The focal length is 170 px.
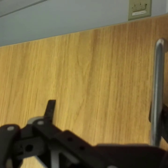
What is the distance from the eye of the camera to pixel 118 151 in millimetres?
93

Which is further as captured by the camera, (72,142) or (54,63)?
(54,63)

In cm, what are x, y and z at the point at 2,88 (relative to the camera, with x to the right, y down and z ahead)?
(-15.2, 0.9, 30.7)

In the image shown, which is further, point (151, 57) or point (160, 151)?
point (151, 57)

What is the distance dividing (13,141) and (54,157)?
0.99 inches

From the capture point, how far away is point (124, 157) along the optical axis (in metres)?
0.089

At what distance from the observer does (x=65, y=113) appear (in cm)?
22.3

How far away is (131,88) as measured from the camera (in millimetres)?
185

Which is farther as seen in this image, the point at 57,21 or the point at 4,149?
the point at 57,21

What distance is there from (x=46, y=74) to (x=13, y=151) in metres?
0.169

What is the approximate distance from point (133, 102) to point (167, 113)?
4.6 centimetres

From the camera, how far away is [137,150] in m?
0.095

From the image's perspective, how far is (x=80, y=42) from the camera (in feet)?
0.749

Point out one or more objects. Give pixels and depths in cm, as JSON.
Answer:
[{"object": "wooden cabinet door", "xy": [81, 77], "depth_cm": 21.9}]

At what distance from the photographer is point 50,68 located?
250 millimetres

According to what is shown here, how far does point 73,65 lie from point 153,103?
0.113 meters

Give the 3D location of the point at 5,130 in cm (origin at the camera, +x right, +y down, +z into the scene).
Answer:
(-4.8, 2.9, 10.1)

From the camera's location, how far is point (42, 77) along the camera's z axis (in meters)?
0.257
